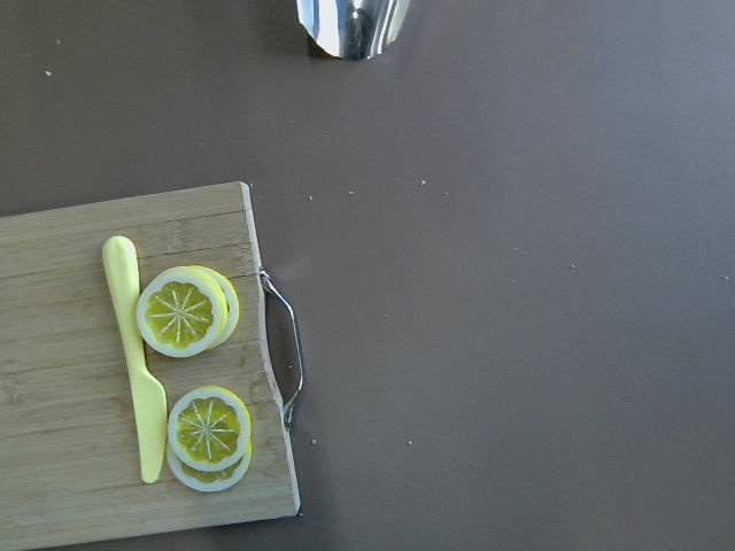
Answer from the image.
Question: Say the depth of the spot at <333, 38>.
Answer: 36.0 centimeters.

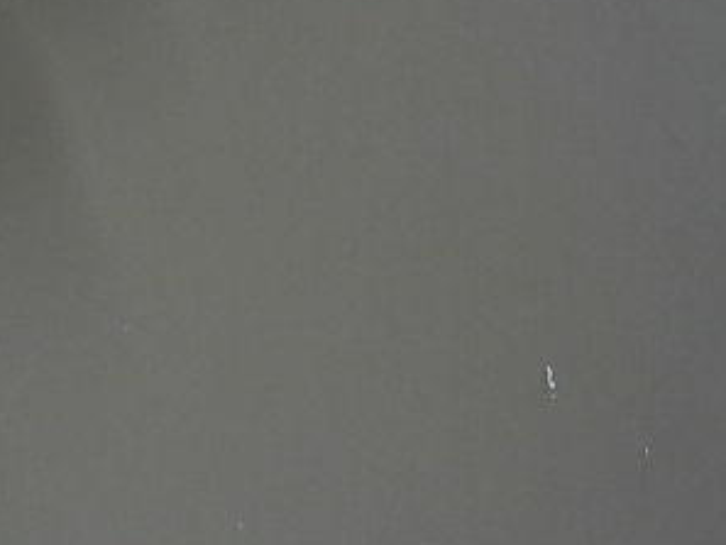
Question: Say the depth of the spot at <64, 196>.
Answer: 39.2 centimeters.

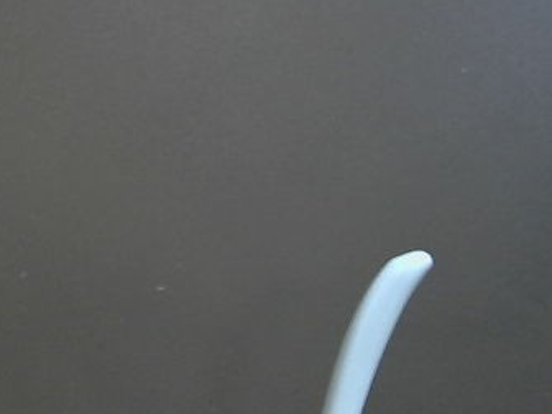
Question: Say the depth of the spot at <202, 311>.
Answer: 28.0 centimeters.

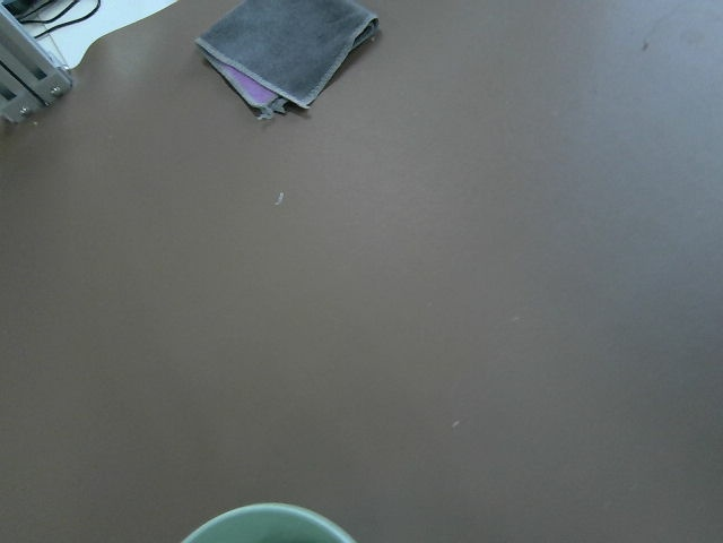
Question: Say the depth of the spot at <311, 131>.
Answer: 42.6 centimeters.

